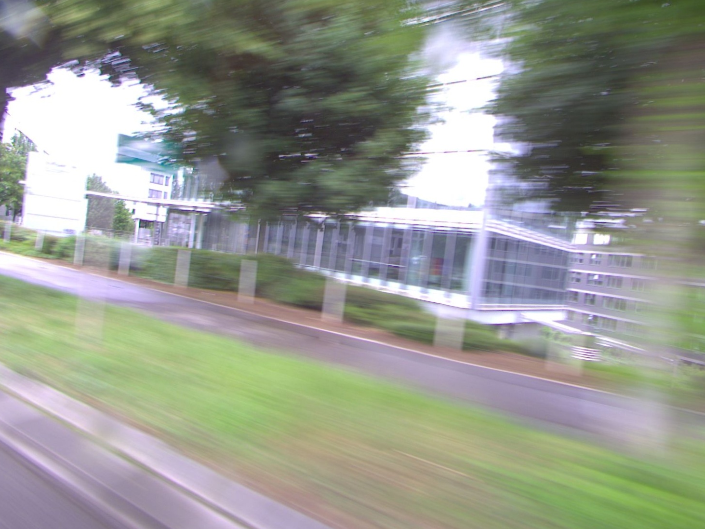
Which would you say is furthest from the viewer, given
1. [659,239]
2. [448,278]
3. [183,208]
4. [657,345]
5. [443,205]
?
[183,208]

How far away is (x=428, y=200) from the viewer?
88.4 feet

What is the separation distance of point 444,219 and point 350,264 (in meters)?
7.09

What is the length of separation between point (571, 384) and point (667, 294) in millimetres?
4776

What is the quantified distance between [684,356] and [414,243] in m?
24.0

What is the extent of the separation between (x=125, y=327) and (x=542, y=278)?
26.9 m

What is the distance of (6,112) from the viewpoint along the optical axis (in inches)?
340

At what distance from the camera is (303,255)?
105 feet

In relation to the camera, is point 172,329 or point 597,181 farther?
point 597,181

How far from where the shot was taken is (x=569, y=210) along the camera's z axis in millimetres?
8110

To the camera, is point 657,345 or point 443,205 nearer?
point 657,345

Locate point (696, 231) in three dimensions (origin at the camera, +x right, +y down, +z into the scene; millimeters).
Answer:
(1885, -175, 2500)

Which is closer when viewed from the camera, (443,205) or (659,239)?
(659,239)

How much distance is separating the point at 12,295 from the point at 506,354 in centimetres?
828

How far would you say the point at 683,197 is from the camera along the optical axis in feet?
8.40

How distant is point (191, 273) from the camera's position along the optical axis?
42.2 feet

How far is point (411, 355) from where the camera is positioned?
300 inches

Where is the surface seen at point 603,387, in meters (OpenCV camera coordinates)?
(3.67, 1.74, 6.75)

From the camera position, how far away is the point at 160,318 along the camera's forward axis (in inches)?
331

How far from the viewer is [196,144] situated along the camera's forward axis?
1317 centimetres

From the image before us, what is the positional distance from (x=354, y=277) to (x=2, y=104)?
854 inches

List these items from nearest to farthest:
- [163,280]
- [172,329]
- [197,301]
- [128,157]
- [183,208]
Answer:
1. [128,157]
2. [172,329]
3. [197,301]
4. [163,280]
5. [183,208]

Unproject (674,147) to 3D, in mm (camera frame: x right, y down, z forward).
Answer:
(1857, -651, 2643)
